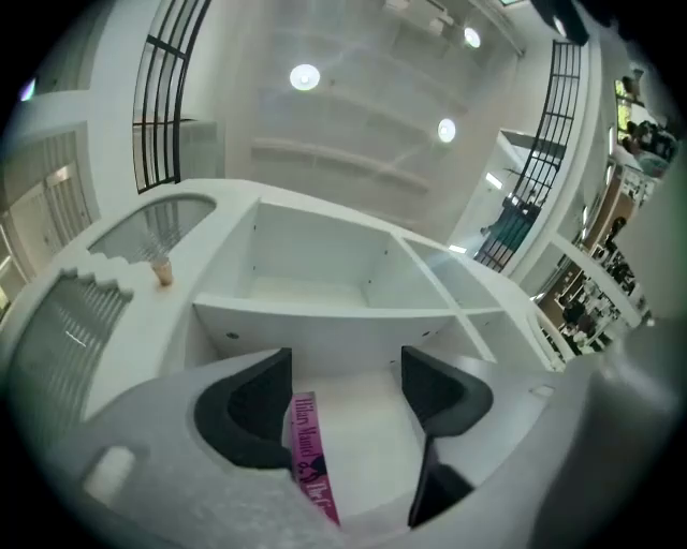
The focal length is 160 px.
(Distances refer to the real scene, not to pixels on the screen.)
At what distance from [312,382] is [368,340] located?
0.188 metres

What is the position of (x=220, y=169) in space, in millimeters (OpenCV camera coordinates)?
(-2575, -2097, 2512)

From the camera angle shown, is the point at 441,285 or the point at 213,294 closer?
the point at 213,294

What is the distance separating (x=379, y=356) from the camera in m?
0.295

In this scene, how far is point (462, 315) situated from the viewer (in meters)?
0.265

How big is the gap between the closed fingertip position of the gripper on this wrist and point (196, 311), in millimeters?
162

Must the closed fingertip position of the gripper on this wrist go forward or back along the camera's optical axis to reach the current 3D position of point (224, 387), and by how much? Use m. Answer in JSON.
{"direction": "back", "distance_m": 0.065}

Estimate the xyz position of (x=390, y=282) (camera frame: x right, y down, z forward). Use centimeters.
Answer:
(12.9, 3.2, 46.1)

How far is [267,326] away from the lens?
16.7 cm

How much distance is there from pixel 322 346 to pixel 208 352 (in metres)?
0.152

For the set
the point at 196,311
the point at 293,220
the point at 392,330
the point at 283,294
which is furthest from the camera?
the point at 283,294

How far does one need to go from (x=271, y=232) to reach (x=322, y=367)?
0.349 metres

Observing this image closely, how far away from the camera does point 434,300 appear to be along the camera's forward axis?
0.311 meters

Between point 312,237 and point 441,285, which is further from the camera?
point 312,237

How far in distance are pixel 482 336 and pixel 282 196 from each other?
173.7 cm

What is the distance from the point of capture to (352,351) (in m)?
0.251

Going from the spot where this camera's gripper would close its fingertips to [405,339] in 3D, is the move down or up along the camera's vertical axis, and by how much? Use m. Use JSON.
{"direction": "down", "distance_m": 0.069}

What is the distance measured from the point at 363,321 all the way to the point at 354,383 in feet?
0.788

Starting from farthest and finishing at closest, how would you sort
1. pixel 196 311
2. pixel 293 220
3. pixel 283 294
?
pixel 283 294, pixel 293 220, pixel 196 311

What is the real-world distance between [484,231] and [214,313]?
205.78 inches

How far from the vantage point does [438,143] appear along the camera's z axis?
2.798 m

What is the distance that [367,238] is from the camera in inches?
19.12

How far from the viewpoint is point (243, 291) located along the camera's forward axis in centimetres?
33.1

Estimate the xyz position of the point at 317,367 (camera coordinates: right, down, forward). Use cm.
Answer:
(-5.2, 17.5, 26.9)

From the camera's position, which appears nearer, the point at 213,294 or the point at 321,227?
the point at 213,294

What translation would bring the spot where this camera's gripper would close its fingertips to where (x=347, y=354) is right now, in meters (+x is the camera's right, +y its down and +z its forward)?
(-0.006, 0.086, 0.144)

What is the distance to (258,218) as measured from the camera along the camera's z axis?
37.1 centimetres
